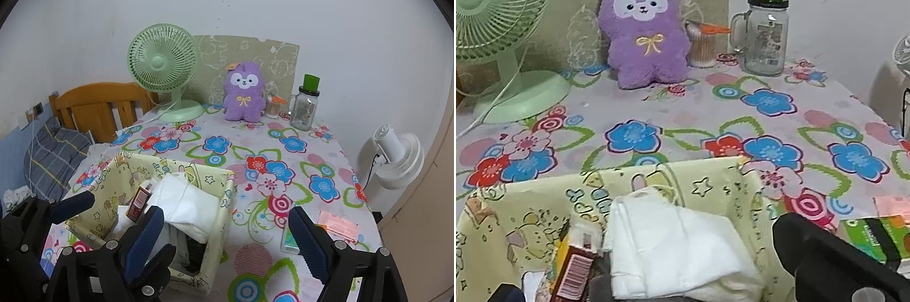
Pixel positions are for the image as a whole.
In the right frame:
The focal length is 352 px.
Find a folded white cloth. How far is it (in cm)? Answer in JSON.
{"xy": [680, 254], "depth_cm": 18.2}
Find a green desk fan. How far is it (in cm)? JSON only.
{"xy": [474, 2], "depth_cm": 34.2}
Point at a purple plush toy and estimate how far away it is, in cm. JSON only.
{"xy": [649, 32], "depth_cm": 52.0}
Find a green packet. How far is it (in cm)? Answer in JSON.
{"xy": [878, 240], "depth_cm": 25.9}
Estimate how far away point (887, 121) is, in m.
0.880
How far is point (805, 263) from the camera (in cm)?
8.2
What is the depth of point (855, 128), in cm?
44.4
